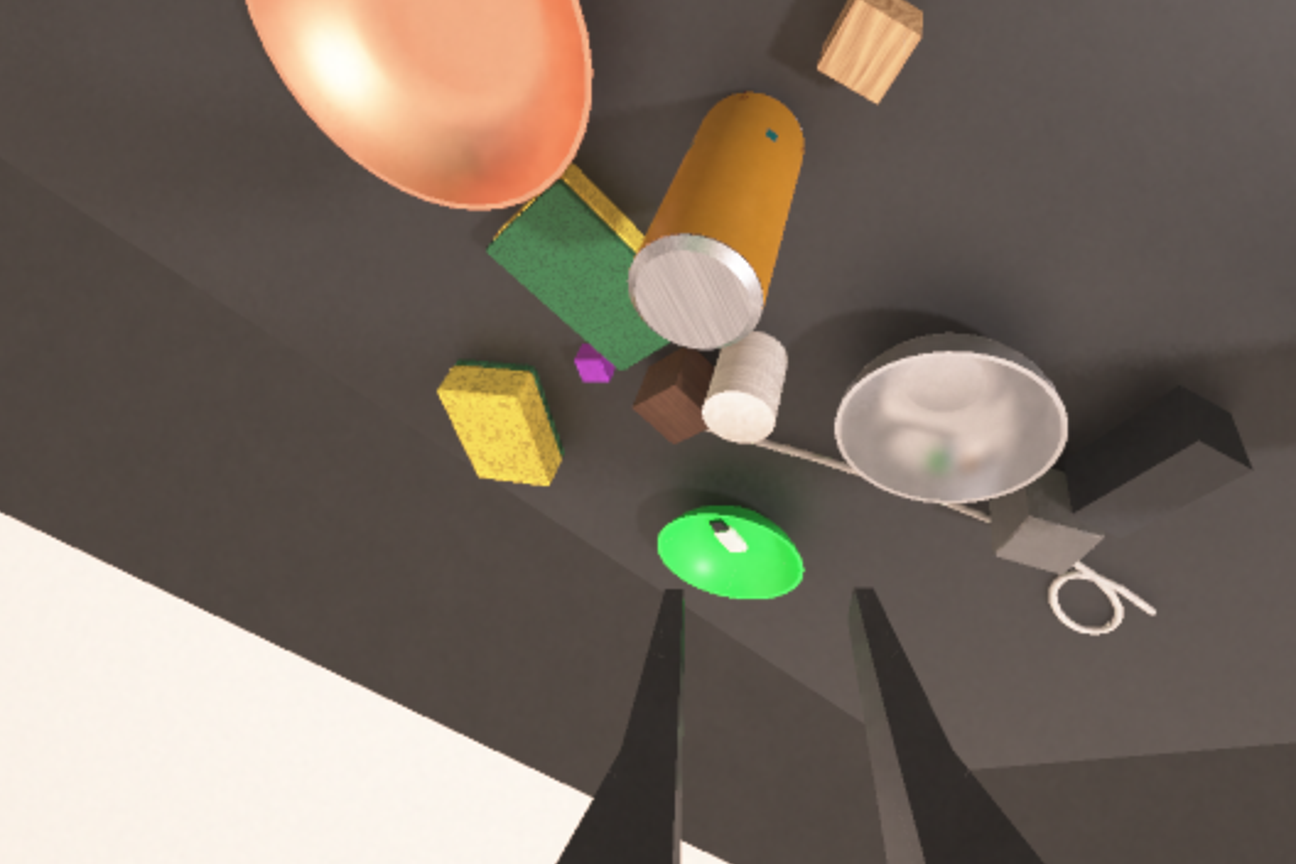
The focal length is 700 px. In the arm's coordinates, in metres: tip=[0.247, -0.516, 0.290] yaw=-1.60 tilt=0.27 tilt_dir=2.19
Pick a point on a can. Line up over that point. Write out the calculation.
Can: at (720, 224)
Spot straight below the gripper: (859, 79)
Offset right in the picture ≈ -0.040 m
Offset up in the picture ≈ -0.019 m
Picture right, in the arm's axes = (cos(yaw), sin(yaw)) = (cos(-1.60), sin(-1.60)) = (-0.029, -1.000)
Picture up, in the arm's axes = (-sin(yaw), cos(yaw)) = (1.000, -0.029)
Move = offset right × picture right + offset up × picture up = -0.040 × (-0.029, -1.000) + (-0.019) × (1.000, -0.029) = (-0.018, 0.041) m
Goal = tip + move = (0.247, -0.516) + (-0.018, 0.041) = (0.229, -0.475) m
Length of the move = √((-0.018)² + 0.041²) = 0.045 m
Lined up to begin with (within 0.02 m)? 0.045 ≥ 0.02, so no
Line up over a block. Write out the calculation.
Block: at (870, 40)
Spot straight below the gripper: (859, 79)
Offset right in the picture ≈ 0.003 m
Offset up in the picture ≈ 0.015 m
Picture right, in the arm's axes = (cos(yaw), sin(yaw)) = (cos(-1.60), sin(-1.60)) = (-0.029, -1.000)
Picture up, in the arm's axes = (-sin(yaw), cos(yaw)) = (1.000, -0.029)
Move = offset right × picture right + offset up × picture up = 0.003 × (-0.029, -1.000) + 0.015 × (1.000, -0.029) = (0.015, -0.003) m
Goal = tip + move = (0.247, -0.516) + (0.015, -0.003) = (0.262, -0.519) m
Length of the move = √(0.015² + (-0.003)²) = 0.015 m
Lined up to begin with (within 0.02 m)? 0.015 < 0.02, so yes
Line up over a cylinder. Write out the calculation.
Cylinder: at (747, 389)
Spot straight below the gripper: (859, 79)
Offset right in the picture ≈ -0.037 m
Offset up in the picture ≈ -0.166 m
Picture right, in the arm's axes = (cos(yaw), sin(yaw)) = (cos(-1.60), sin(-1.60)) = (-0.029, -1.000)
Picture up, in the arm's axes = (-sin(yaw), cos(yaw)) = (1.000, -0.029)
Move = offset right × picture right + offset up × picture up = -0.037 × (-0.029, -1.000) + (-0.166) × (1.000, -0.029) = (-0.165, 0.042) m
Goal = tip + move = (0.247, -0.516) + (-0.165, 0.042) = (0.082, -0.474) m
Length of the move = √((-0.165)² + 0.042²) = 0.170 m
Lined up to begin with (within 0.02 m)? 0.170 ≥ 0.02, so no
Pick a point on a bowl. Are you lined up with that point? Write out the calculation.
Bowl: at (413, 3)
Spot straight below the gripper: (859, 79)
Offset right in the picture ≈ -0.215 m
Offset up in the picture ≈ 0.012 m
Picture right, in the arm's axes = (cos(yaw), sin(yaw)) = (cos(-1.60), sin(-1.60)) = (-0.029, -1.000)
Picture up, in the arm's axes = (-sin(yaw), cos(yaw)) = (1.000, -0.029)
Move = offset right × picture right + offset up × picture up = -0.215 × (-0.029, -1.000) + 0.012 × (1.000, -0.029) = (0.018, 0.215) m
Goal = tip + move = (0.247, -0.516) + (0.018, 0.215) = (0.265, -0.301) m
Length of the move = √(0.018² + 0.215²) = 0.216 m
Lined up (within 0.02 m)? 0.216 ≥ 0.02, so no
